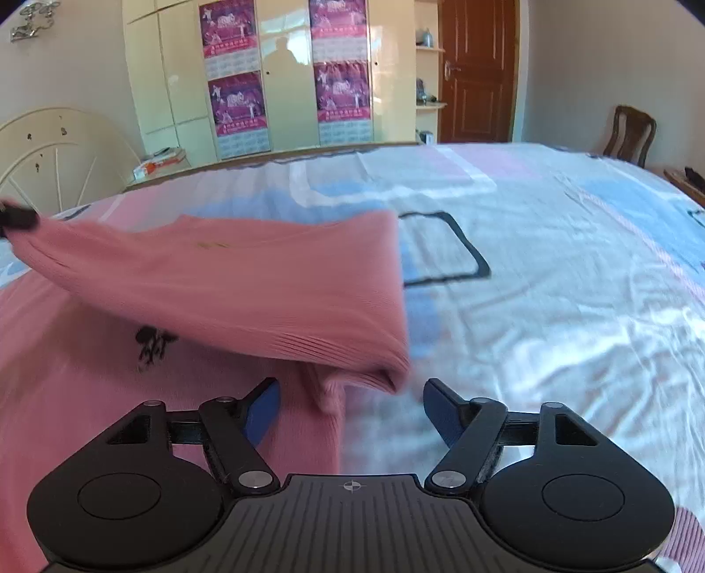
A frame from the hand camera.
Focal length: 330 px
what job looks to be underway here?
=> folding a pink cloth
Determine whether the patterned bed sheet at (550, 264) or the brown door at (476, 75) is closer to the camera.
=> the patterned bed sheet
Tell me if the surface at (372, 36) is farther away than the surface at (401, 436).
=> yes
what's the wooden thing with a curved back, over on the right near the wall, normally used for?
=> sitting on
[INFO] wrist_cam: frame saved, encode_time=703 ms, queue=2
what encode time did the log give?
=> 703 ms
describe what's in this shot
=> A pink cloth is being lifted over a bed with a pale blue patterned sheet, with black gripper jaws in front and cupboards, calendars, a brown door and a chair behind.
What depth does the camera see the surface at (491, 368) at?
=> 174 mm
